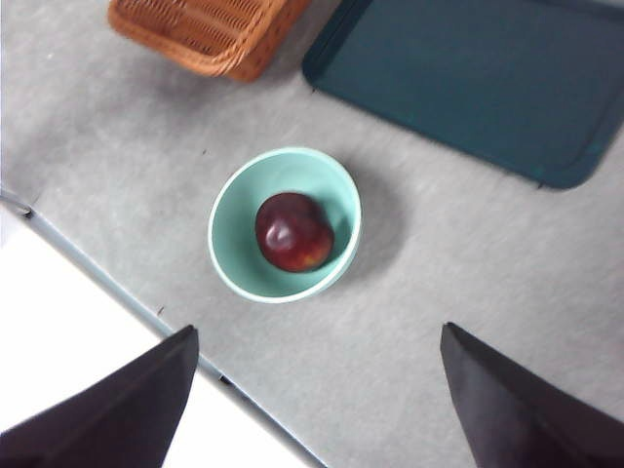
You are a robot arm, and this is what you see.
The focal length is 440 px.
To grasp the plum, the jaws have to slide left.
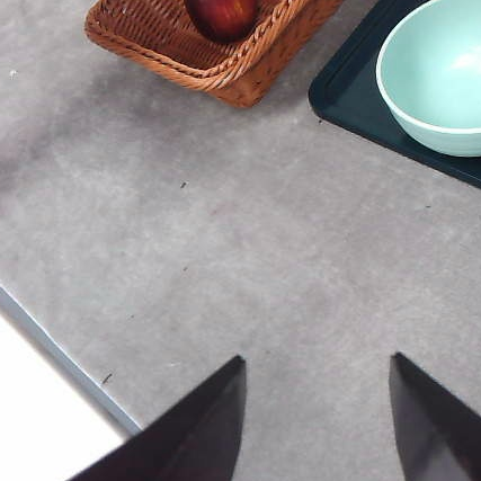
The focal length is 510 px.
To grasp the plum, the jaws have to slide left.
